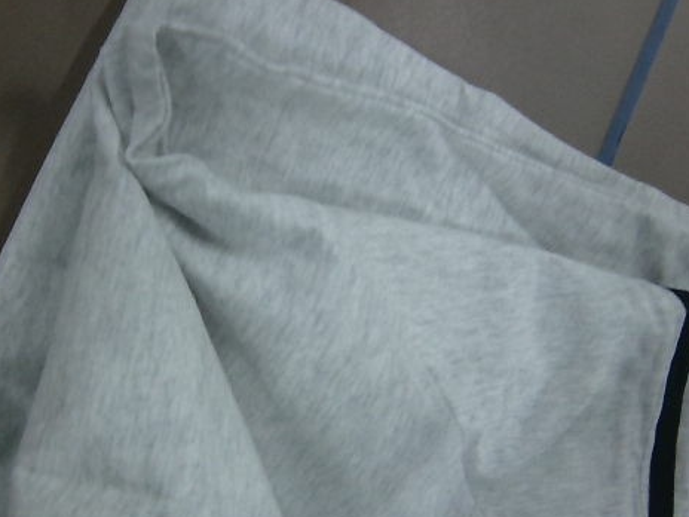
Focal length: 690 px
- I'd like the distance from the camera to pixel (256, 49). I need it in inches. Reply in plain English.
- The range from the camera to pixel (256, 49) is 9.3 in.
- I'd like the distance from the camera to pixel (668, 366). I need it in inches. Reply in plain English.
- The range from the camera to pixel (668, 366) is 13.0 in.
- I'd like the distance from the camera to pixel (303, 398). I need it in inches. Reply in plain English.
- The range from the camera to pixel (303, 398) is 9.1 in.
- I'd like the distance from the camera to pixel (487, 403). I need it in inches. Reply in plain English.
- The range from the camera to pixel (487, 403) is 11.0 in.
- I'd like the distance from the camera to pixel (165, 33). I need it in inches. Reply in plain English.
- The range from the camera to pixel (165, 33) is 8.5 in.
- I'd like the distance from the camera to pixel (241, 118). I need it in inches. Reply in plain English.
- The range from the camera to pixel (241, 118) is 9.1 in.
